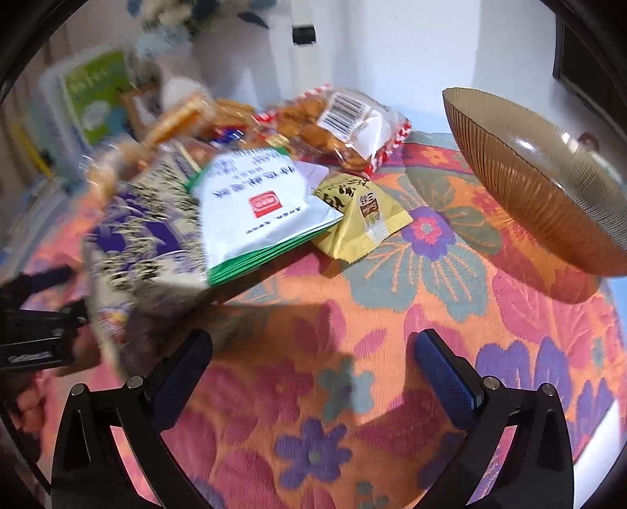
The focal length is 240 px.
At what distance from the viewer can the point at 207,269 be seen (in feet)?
0.332

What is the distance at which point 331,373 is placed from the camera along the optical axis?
0.108 metres

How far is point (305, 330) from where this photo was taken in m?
0.122

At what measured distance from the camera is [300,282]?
0.457 ft

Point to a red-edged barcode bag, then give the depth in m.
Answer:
(345, 125), 0.178 m

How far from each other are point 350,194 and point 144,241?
0.115 metres

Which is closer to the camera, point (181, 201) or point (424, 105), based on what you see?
point (181, 201)

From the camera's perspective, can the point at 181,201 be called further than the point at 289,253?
No

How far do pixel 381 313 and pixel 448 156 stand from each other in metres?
0.195

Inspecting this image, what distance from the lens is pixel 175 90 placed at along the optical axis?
0.279 metres

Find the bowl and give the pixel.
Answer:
(540,195)

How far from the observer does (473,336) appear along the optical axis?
0.352ft

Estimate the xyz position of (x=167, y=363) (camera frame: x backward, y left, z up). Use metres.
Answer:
(-0.076, 0.056, -0.039)

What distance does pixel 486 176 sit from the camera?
12.9 cm

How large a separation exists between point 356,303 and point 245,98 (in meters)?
0.440

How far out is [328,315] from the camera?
0.414ft

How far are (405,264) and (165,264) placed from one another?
0.438 feet

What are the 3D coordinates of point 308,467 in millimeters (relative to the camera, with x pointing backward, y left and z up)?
(-80, 1, -93)

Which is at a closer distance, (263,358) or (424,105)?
(263,358)
